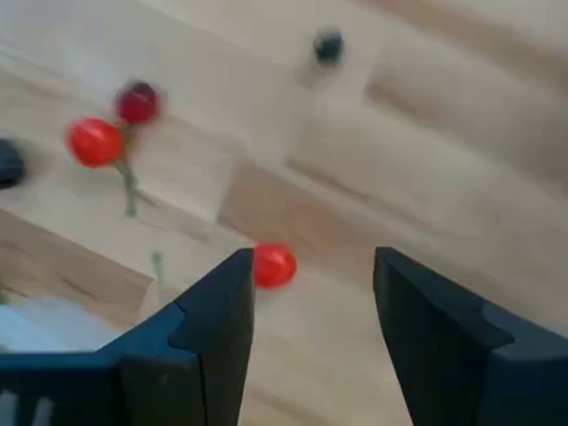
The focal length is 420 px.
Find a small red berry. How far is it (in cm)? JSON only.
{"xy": [272, 266], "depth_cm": 20.9}
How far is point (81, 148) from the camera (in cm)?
20.6
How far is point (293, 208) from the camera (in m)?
0.223
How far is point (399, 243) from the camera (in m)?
0.222
